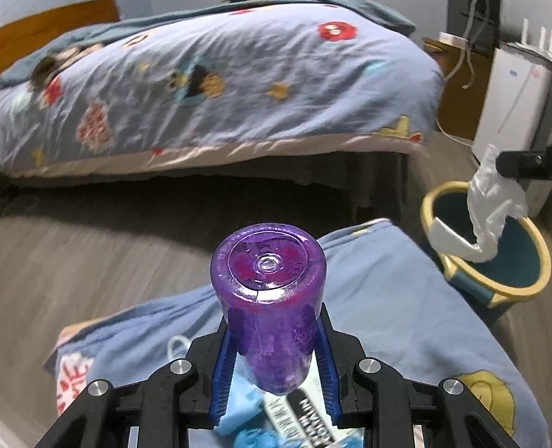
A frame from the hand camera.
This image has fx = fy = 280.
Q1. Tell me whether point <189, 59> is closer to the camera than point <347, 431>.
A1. no

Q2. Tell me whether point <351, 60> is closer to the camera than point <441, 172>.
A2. yes

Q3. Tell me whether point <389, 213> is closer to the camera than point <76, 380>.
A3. no

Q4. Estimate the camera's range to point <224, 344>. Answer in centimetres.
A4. 8.6 cm

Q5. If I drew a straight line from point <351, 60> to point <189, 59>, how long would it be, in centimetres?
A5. 34.7 cm

